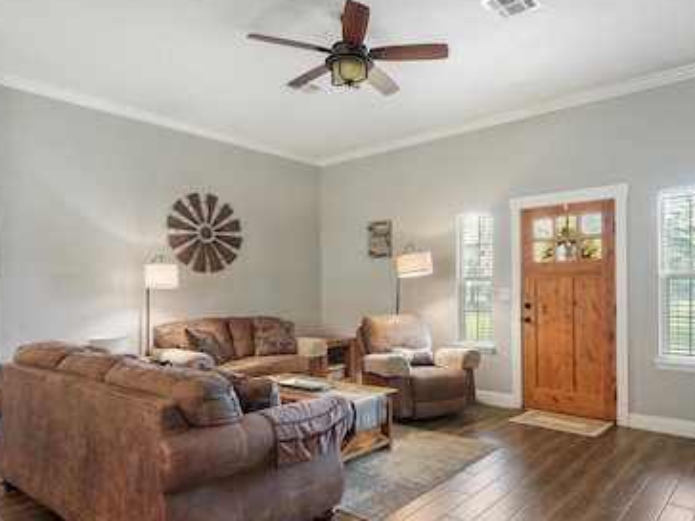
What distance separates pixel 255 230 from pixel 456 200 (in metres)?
2.49

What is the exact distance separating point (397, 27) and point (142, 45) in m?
1.90

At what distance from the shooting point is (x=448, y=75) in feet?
13.9

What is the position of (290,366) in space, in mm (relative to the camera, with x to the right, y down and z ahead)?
(-567, 1129, 5258)

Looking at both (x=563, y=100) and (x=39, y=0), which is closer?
(x=39, y=0)

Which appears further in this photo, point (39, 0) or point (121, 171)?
point (121, 171)

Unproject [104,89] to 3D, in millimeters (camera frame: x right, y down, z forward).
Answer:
(-2133, -1514, 4844)

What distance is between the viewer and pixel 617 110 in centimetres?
429

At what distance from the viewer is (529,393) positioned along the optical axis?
4.77 m

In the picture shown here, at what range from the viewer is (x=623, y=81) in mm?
4175

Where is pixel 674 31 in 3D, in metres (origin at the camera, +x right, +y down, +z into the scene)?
(2.32, -1.61, 3.36)

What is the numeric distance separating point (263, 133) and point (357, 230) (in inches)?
64.1

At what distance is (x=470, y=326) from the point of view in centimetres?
537

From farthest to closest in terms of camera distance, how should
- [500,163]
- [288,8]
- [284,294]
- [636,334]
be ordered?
[284,294]
[500,163]
[636,334]
[288,8]

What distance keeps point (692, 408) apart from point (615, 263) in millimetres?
1362

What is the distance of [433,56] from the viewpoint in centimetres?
305

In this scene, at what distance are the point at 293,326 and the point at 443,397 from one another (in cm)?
234

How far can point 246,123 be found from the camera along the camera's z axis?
5.66 meters

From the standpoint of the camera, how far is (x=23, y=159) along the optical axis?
15.5 feet

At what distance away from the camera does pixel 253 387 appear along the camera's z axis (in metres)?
2.41

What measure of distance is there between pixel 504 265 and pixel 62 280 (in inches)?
166

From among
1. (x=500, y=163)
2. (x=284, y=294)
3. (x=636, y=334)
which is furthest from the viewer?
(x=284, y=294)

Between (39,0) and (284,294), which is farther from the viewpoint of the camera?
(284,294)
